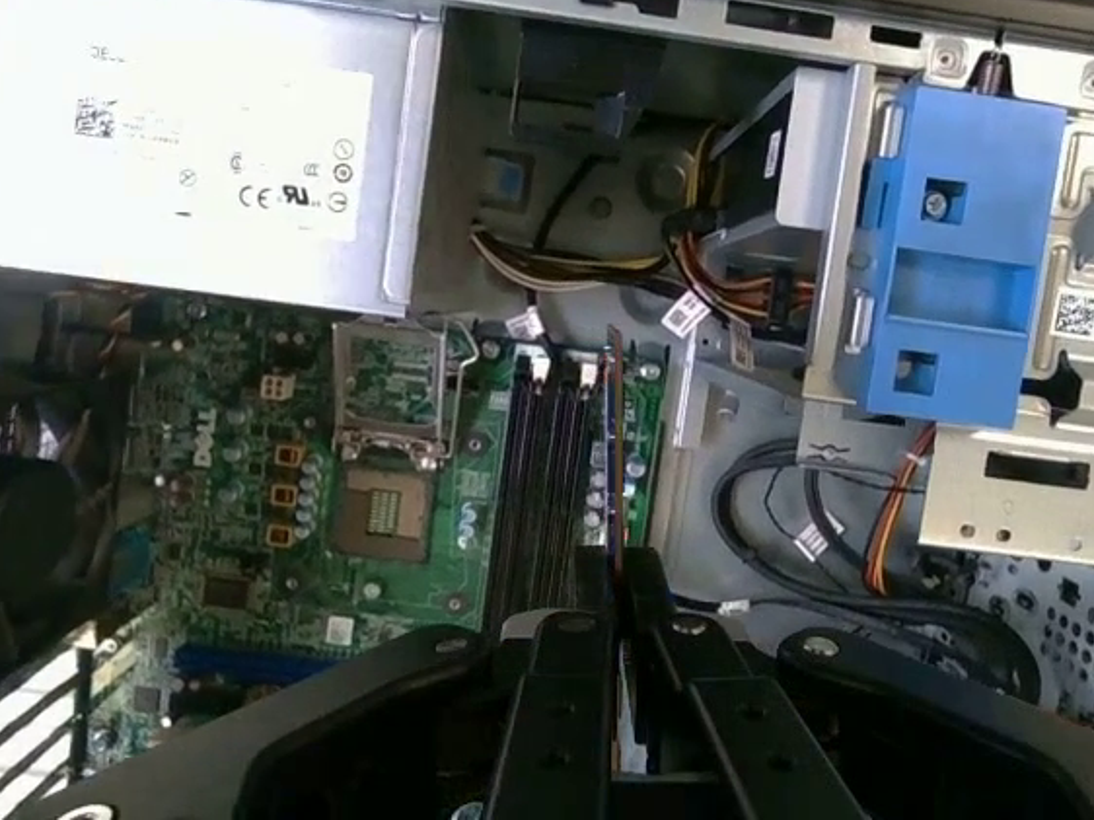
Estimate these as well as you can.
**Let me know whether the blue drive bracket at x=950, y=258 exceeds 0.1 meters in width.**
no

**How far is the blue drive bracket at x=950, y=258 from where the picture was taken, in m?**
0.195

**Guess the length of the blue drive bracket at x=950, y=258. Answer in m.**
0.081

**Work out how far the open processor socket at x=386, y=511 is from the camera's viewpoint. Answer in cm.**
34.9

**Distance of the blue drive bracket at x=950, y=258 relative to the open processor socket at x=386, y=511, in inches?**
10.0

